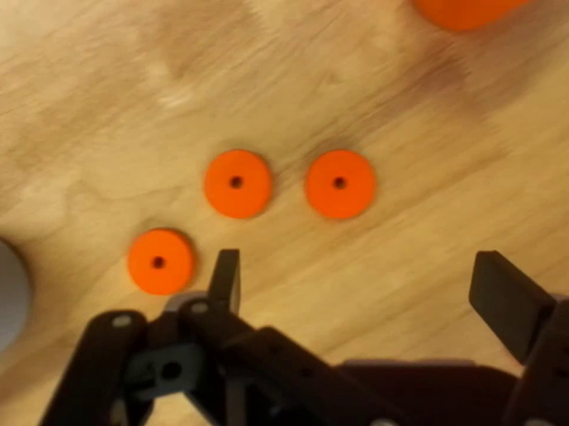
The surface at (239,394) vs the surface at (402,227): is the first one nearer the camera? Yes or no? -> Yes
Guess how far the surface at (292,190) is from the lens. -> 24.3 cm
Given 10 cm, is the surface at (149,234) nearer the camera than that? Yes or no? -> No
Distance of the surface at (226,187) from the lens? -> 23.3 cm
